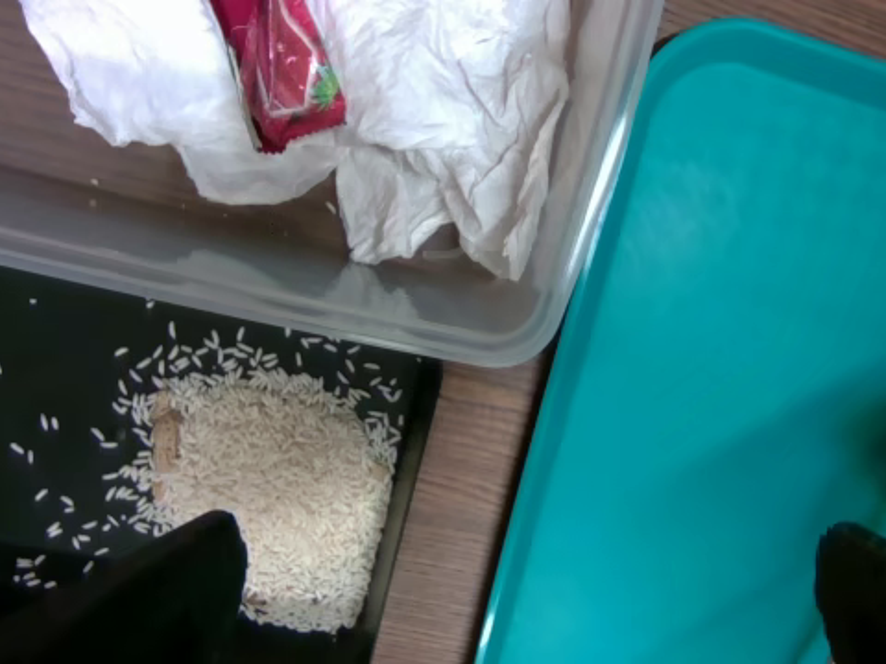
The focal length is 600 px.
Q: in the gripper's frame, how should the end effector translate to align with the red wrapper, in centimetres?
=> You'd go 8.7 cm left and 5.1 cm up.
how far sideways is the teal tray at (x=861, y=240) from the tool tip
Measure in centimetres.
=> 15.9 cm right, more or less.
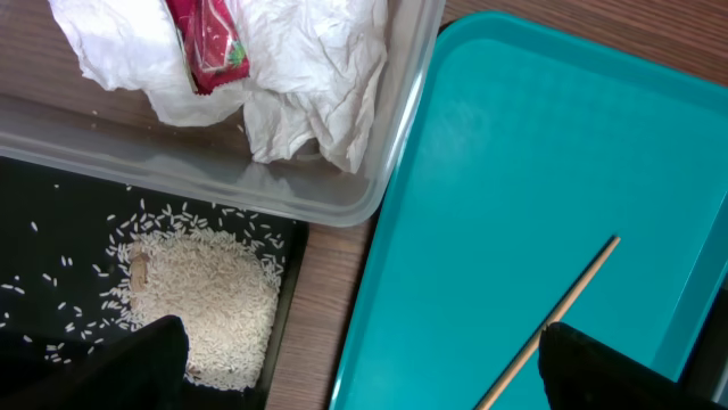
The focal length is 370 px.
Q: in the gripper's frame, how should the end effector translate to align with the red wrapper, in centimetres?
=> You'd go 8.8 cm left and 5.5 cm up.
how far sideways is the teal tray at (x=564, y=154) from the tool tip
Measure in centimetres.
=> 15.7 cm right, more or less.
